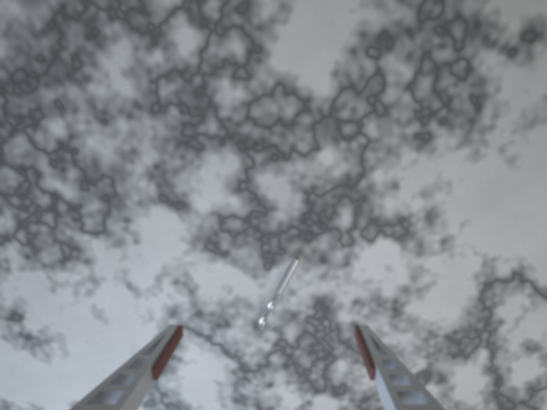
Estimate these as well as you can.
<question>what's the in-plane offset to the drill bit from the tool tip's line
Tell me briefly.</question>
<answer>Jog 0.4 cm to the right and 0.4 cm up.</answer>
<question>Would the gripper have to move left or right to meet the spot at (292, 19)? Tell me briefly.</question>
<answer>That's right.</answer>
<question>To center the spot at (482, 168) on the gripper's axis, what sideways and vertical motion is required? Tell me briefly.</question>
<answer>Just 13.1 cm to the right and 8.6 cm up.</answer>
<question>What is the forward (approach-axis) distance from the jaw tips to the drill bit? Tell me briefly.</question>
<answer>Still 4.0 cm.</answer>
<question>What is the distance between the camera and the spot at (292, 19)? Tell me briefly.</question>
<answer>Approximately 18.1 cm.</answer>
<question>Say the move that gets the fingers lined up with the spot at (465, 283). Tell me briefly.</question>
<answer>The offset is 13.1 cm to the right and 0.8 cm up.</answer>
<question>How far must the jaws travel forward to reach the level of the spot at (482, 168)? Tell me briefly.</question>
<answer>About 4.0 cm.</answer>
